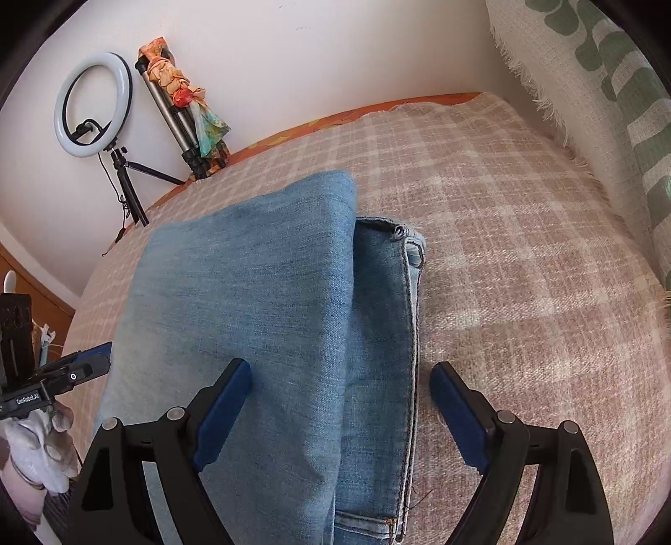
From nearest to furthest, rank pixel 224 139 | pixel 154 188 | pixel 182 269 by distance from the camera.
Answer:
pixel 182 269, pixel 224 139, pixel 154 188

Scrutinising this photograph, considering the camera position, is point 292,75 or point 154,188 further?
point 154,188

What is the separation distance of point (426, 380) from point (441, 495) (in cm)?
6.2

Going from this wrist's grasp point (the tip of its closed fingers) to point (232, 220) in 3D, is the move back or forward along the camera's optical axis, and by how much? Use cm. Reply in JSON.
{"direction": "forward", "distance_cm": 2.4}

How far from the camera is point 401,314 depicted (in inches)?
4.27

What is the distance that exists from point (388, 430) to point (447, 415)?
26 millimetres

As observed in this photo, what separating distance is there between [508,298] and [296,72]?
0.456 meters

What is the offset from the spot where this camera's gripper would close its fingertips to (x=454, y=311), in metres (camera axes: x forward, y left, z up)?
(0.003, -0.064, 0.023)

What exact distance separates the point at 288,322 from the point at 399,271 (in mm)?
53

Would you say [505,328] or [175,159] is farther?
[175,159]

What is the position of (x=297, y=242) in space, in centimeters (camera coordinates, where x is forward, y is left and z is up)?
(12.0, 1.9, 2.1)

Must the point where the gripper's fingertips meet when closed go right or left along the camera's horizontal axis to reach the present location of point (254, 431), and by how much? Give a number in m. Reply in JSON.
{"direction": "left", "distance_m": 0.037}

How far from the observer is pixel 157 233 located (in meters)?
0.206

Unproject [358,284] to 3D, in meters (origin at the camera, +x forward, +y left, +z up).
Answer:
(0.124, -0.010, 0.001)

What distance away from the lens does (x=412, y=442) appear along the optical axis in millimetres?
93

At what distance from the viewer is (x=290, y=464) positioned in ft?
0.272

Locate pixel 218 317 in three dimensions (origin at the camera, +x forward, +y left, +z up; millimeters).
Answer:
(125, 63, -16)

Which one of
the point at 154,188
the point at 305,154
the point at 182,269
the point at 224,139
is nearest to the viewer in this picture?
the point at 182,269

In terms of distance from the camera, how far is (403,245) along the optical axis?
113 mm

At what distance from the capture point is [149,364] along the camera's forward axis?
0.132m

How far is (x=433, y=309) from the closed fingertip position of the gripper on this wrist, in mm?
59

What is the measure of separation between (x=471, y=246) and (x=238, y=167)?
0.380 meters

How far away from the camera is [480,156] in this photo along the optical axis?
0.640 feet

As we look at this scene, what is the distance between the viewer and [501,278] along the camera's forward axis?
0.132 meters

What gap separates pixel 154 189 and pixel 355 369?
685 millimetres

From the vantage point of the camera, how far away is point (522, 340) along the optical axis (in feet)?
0.357

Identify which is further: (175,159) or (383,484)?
(175,159)
